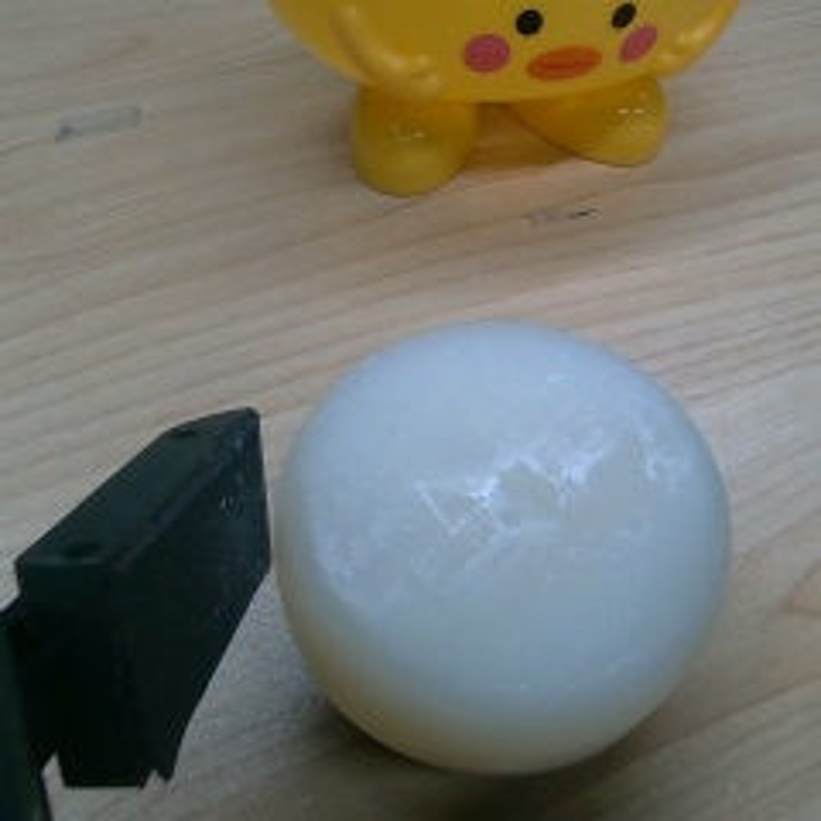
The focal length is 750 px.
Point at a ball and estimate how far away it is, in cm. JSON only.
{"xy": [501, 545], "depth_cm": 9.7}
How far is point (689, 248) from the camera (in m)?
0.188
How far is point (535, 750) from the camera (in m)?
0.093
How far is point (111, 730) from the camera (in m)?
0.065
